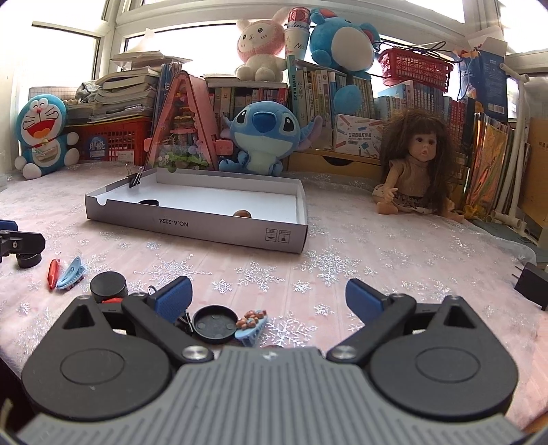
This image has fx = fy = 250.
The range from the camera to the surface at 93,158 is 0.630 meters.
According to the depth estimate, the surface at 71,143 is 0.567 meters from the camera.
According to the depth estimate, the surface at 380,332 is 0.063 meters from the camera.
